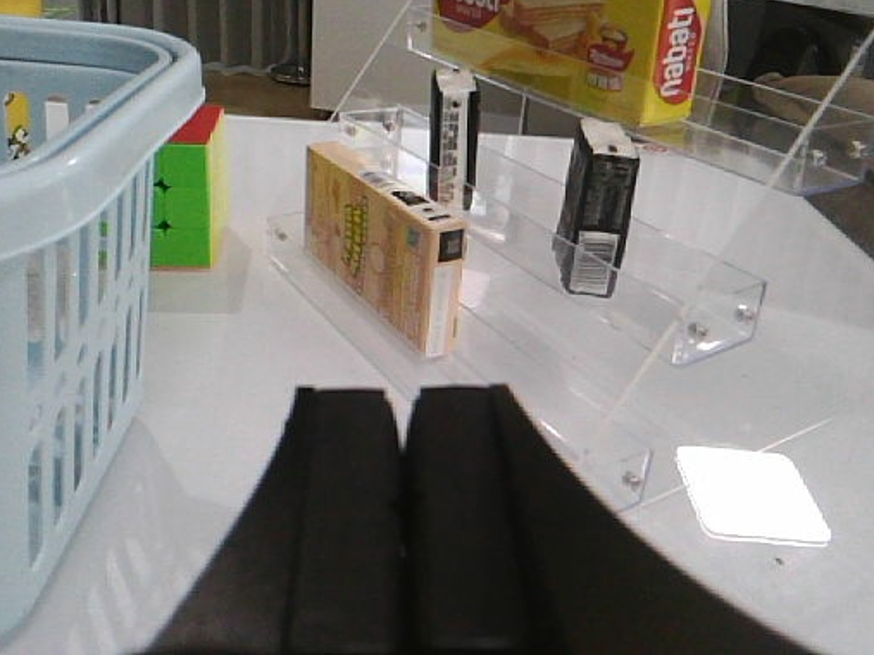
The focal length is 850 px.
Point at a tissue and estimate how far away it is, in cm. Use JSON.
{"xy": [597, 205], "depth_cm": 39.5}
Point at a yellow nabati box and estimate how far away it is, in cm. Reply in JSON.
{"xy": [576, 2], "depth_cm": 45.9}
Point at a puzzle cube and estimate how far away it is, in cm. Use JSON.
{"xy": [188, 192], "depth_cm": 55.6}
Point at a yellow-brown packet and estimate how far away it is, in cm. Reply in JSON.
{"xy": [385, 242], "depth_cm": 49.8}
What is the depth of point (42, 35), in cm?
38.9
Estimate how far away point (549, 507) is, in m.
0.087
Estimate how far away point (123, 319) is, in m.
0.365
